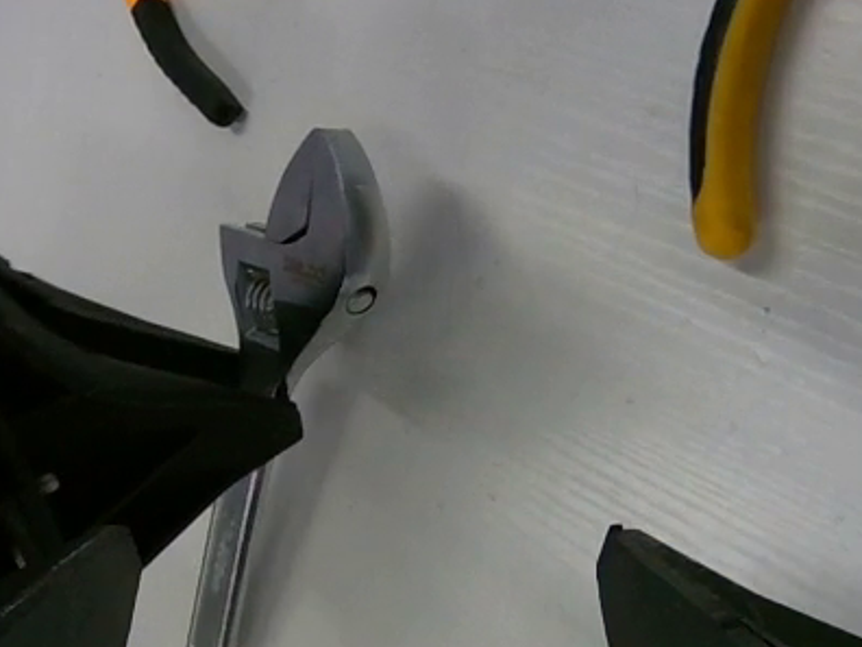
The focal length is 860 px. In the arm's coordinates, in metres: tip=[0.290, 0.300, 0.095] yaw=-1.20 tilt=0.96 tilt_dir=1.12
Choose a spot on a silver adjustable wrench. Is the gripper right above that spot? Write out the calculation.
Silver adjustable wrench: at (305, 275)
Where the gripper would land: (622, 452)
Offset right in the picture ≈ -0.069 m
Offset up in the picture ≈ 0.043 m
Picture right, in the arm's axes = (cos(yaw), sin(yaw)) = (cos(-1.20), sin(-1.20)) = (0.362, -0.932)
Picture up, in the arm's axes = (-sin(yaw), cos(yaw)) = (0.932, 0.362)
Move = offset right * picture right + offset up * picture up = -0.069 * (0.362, -0.932) + 0.043 * (0.932, 0.362) = (0.015, 0.080) m
New position = tip + move = (0.290, 0.300) + (0.015, 0.080) = (0.305, 0.380) m
Length of the move = sqrt(0.015^2 + 0.080^2) = 0.081 m
Lined up (within 0.02 m)? 0.081 >= 0.02, so no
